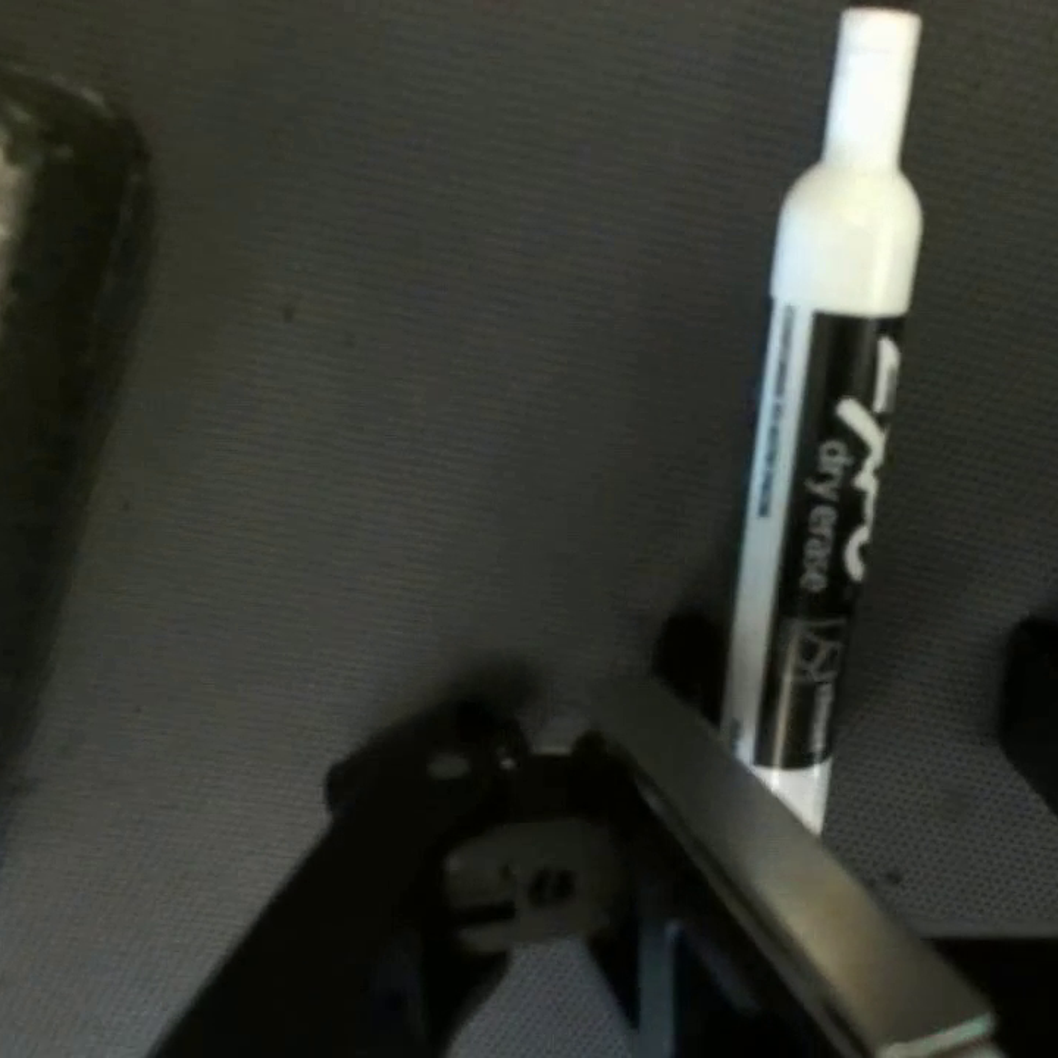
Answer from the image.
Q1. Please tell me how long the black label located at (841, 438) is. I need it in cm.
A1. 6.3 cm

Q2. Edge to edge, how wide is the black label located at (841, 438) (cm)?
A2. 1.2 cm

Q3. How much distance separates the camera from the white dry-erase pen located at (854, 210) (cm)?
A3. 13.0 cm

